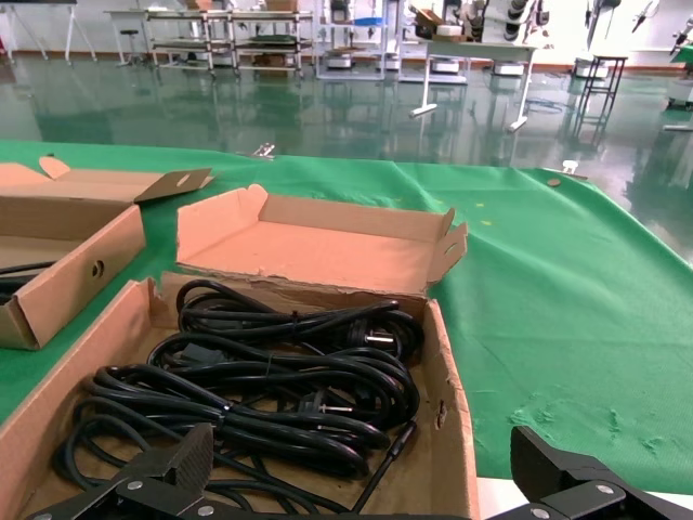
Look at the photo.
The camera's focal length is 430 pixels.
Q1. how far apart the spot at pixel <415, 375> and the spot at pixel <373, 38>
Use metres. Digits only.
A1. 4.60

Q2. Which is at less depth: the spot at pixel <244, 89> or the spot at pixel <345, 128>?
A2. spot at pixel <345, 128>

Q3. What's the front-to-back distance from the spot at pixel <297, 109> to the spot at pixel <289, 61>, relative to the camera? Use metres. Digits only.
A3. 0.86

